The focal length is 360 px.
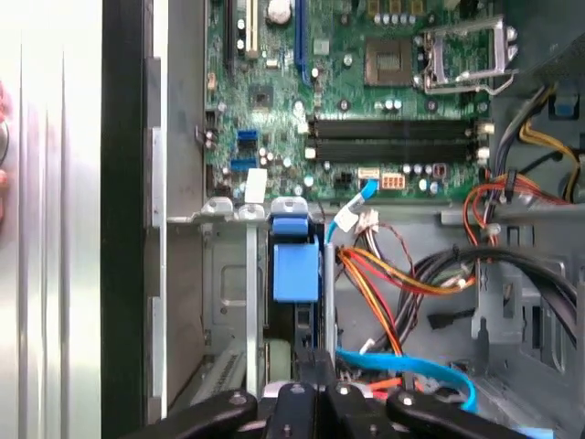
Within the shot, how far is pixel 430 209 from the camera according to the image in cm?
31.9

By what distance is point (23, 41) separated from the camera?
33.5cm

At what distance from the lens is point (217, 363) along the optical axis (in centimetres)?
28.6

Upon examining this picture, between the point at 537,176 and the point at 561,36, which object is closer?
the point at 561,36

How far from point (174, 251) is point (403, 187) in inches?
7.38

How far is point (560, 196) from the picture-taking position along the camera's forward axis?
12.39 inches

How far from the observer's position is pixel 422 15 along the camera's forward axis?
30.9 centimetres

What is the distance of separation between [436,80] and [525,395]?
255 millimetres

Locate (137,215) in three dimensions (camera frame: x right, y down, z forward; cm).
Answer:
(-6.7, -0.4, 15.7)

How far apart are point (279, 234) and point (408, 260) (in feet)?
0.609

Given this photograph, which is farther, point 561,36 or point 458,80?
point 458,80

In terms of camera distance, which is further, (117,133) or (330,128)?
(330,128)

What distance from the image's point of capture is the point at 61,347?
334 millimetres

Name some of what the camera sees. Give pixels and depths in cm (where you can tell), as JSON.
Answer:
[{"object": "motherboard", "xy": [366, 100], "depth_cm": 31.1}, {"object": "disk", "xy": [296, 273], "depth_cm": 17.1}, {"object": "light-blue flat cable", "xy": [411, 370]}]

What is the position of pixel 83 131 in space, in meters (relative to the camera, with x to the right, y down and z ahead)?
(-0.195, -0.087, 0.335)

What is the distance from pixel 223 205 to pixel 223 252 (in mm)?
164

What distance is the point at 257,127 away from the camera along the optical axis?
1.023ft

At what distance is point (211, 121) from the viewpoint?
0.307m
